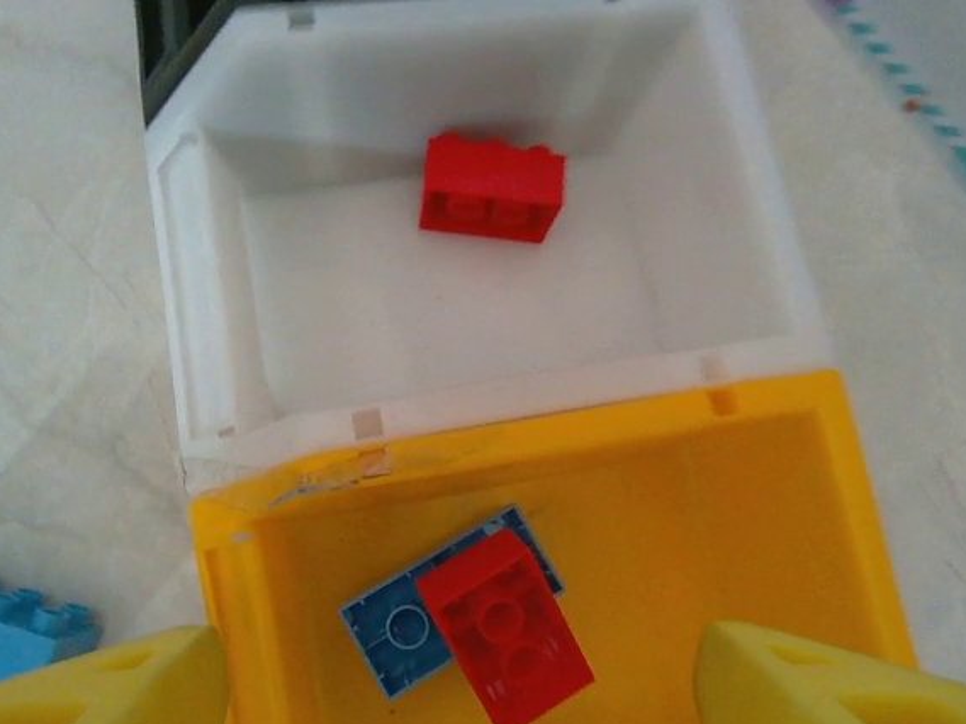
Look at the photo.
Operator: Moving the orange-yellow bin near column 686, row 510 the greatest distance sideways to touch a side border, which border, right or left, would it touch?
Robot: left
Operator: To put the orange-yellow bin near column 686, row 510 at the image centre by sliding the object itself, should it move right or left?
Robot: left
